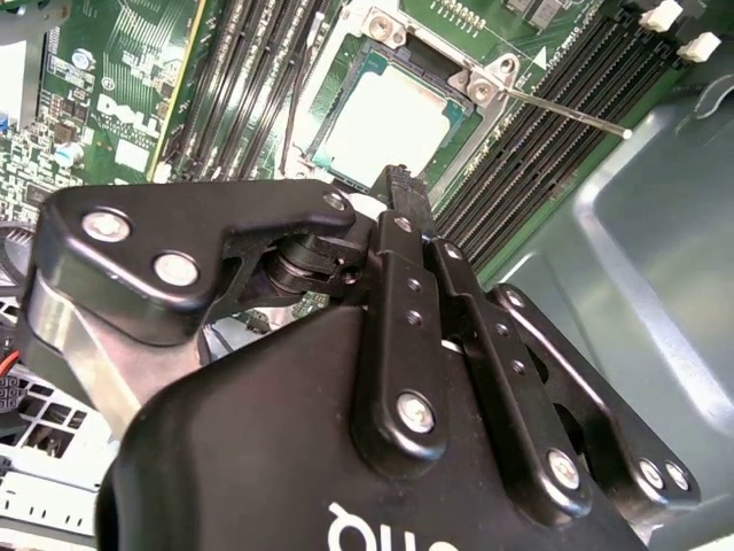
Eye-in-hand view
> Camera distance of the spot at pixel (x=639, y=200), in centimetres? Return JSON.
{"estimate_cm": 18.6}
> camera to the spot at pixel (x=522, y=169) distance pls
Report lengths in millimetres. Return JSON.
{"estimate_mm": 207}
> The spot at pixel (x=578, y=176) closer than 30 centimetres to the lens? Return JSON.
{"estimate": true}
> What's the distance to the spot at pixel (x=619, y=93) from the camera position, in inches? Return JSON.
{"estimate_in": 7.3}
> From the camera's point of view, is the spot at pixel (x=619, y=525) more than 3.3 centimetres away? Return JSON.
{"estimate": true}
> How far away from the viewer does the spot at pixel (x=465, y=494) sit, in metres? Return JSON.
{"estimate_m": 0.068}
